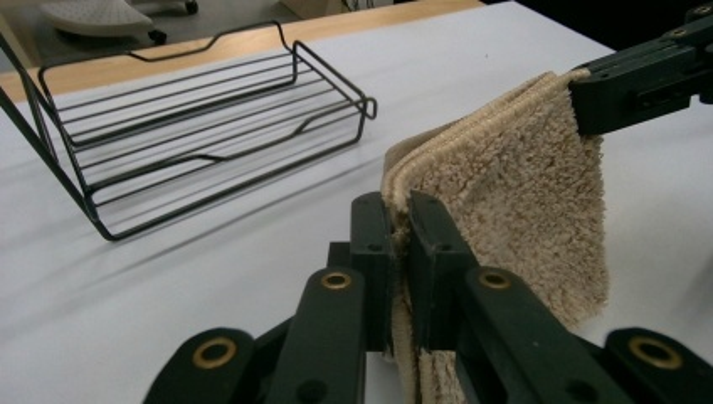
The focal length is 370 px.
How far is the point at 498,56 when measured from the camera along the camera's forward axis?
0.460 meters

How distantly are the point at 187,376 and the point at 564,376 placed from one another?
51 mm

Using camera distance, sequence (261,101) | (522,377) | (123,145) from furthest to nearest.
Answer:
1. (261,101)
2. (123,145)
3. (522,377)

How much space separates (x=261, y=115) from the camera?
33.0cm

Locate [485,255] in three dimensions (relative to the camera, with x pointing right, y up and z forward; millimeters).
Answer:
(51, -21, 145)

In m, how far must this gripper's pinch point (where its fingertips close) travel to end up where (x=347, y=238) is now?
0.137

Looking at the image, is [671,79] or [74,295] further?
[74,295]

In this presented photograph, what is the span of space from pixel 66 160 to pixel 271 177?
151mm

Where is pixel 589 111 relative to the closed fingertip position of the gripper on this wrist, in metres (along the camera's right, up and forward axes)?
(0.082, 0.043, 0.029)

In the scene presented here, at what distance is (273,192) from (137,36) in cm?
170.2

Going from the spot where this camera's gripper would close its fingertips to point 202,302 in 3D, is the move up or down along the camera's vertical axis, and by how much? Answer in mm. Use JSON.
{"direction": "down", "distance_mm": 50}

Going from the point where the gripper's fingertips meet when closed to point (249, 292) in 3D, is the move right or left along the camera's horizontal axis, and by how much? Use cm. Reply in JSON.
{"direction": "left", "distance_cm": 7.3}

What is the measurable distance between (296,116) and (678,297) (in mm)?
318

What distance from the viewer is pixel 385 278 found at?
7.6 centimetres

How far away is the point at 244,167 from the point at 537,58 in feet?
1.321

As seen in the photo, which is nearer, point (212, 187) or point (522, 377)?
point (522, 377)

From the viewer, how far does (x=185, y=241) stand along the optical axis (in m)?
0.234

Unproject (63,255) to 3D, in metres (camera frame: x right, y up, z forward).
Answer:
(-0.178, -0.032, 0.219)

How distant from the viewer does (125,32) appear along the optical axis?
1475 mm

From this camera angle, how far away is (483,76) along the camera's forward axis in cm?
42.1

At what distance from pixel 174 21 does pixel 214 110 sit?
1.725 meters

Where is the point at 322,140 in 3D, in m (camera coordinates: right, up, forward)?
(-0.030, 0.053, 0.315)

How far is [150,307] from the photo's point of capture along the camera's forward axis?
0.203 m

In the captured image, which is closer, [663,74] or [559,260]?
[663,74]

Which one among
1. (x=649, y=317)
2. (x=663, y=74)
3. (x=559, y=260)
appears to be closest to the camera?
(x=663, y=74)

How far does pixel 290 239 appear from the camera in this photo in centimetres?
24.3

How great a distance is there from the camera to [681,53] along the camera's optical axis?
0.424 ft
